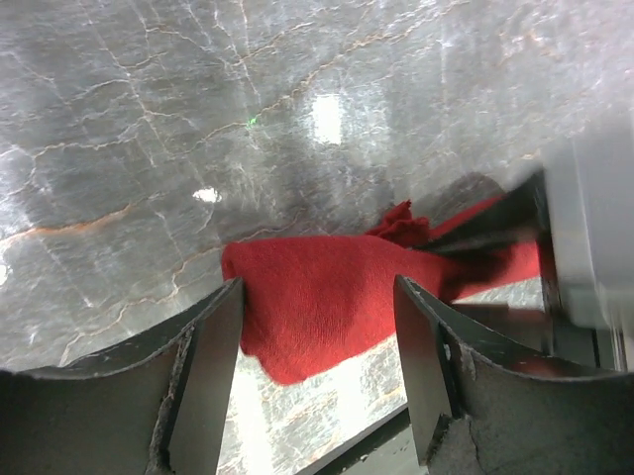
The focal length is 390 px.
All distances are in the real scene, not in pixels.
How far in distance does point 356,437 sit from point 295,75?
236 millimetres

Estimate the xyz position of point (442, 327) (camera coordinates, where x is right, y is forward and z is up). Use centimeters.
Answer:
(2.9, 9.5, -2.2)

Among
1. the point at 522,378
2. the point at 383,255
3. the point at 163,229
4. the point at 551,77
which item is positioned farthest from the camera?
the point at 551,77

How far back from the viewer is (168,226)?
16.3cm

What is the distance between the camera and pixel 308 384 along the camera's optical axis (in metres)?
0.23

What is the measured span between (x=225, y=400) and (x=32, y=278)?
0.09 meters

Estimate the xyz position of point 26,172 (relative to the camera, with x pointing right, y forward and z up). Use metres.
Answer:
(-0.102, 0.132, 0.023)

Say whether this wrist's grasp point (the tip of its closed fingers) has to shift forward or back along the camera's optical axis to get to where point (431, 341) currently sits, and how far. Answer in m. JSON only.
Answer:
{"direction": "back", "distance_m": 0.052}

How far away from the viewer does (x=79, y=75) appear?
13.4cm

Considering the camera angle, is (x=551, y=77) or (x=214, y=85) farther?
(x=551, y=77)

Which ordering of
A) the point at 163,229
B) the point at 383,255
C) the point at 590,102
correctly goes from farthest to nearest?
1. the point at 590,102
2. the point at 383,255
3. the point at 163,229

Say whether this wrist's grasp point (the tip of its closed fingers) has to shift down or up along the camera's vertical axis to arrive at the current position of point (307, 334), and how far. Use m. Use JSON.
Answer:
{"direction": "down", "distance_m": 0.021}

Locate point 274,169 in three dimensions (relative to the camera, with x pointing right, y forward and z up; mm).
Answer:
(-23, 186, 33)

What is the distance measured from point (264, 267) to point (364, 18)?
0.14m

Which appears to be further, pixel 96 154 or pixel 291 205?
pixel 291 205

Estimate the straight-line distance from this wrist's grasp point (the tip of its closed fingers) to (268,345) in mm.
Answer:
31

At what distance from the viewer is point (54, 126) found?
0.13 metres

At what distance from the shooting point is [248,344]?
15.7 centimetres

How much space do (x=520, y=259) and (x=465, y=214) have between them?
0.184 feet

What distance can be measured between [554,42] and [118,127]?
1.036 ft

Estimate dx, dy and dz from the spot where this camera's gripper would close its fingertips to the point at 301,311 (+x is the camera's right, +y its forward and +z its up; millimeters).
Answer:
(-7, 10, -11)

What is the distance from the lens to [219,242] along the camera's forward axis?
178mm

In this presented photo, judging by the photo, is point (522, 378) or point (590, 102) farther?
point (590, 102)

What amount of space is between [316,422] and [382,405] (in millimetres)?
59

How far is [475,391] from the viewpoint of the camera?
0.07 meters

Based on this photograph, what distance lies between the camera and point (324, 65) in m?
0.19

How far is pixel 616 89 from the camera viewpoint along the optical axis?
37.5 centimetres
